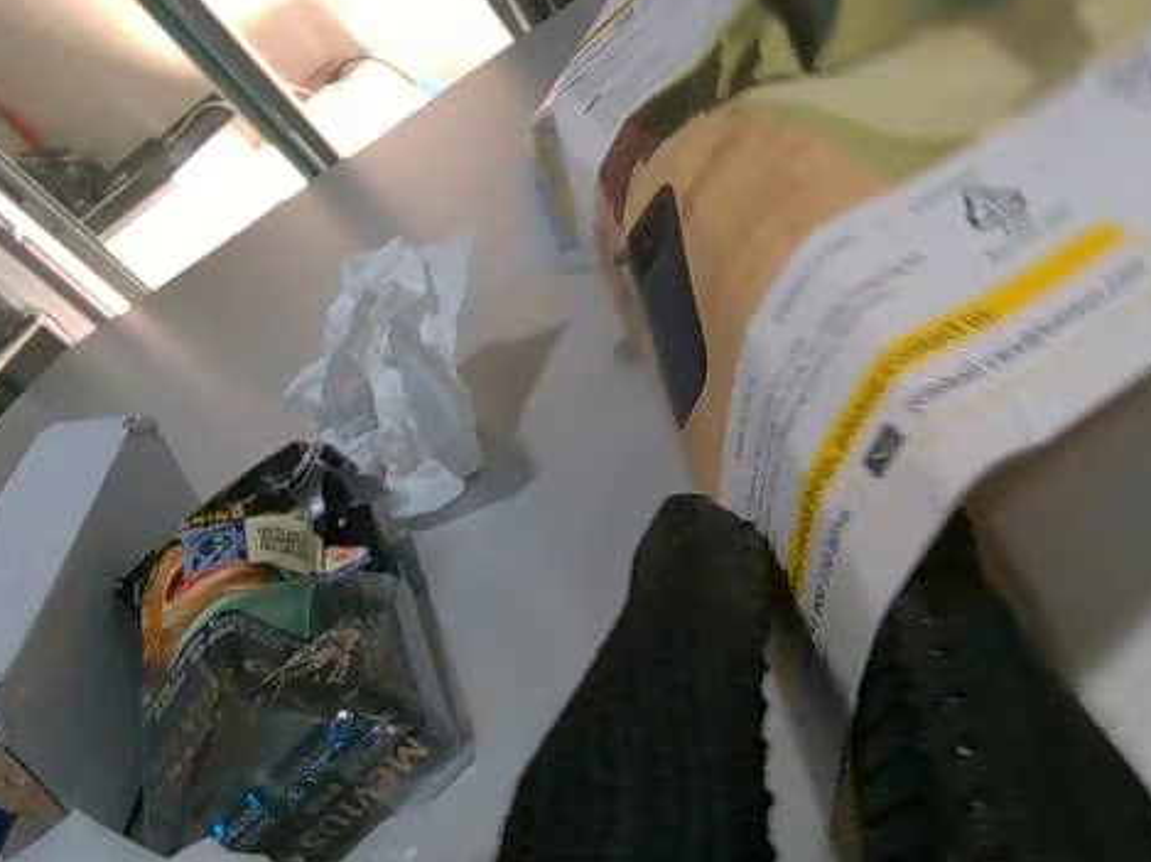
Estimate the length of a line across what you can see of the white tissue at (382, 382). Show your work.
Actual span ≈ 7.1 cm
Edges: (374, 250), (390, 512)
Span in pixels = sqrt((390 - 374)^2 + (512 - 250)^2) = 262 px
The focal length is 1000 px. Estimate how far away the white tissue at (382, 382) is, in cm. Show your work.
Depth = focal length * actual span / span in pixels = 1000 * 7.1 / 262 = 27.1 cm
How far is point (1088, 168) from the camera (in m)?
0.093
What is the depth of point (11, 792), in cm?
19.6
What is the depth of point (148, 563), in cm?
22.6
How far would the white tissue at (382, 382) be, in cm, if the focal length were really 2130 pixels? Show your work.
Depth = focal length * actual span / span in pixels = 2130 * 7.1 / 262 = 57.7 cm
